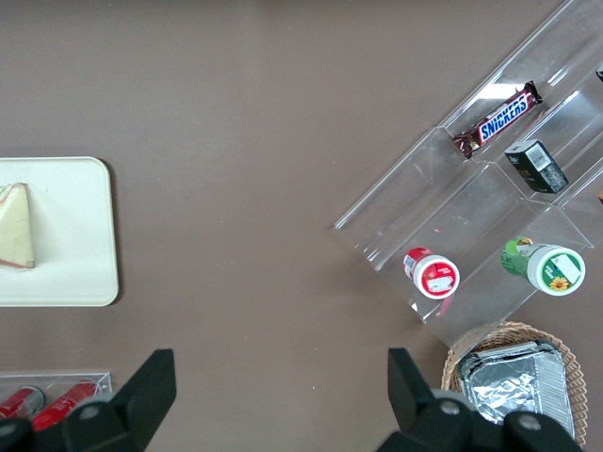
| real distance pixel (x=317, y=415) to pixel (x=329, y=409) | 0.026 m |
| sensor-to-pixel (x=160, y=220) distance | 0.630 m |
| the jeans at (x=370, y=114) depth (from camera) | not found |
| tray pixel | (x=75, y=244) |
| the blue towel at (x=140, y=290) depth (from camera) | can't see any blue towel |
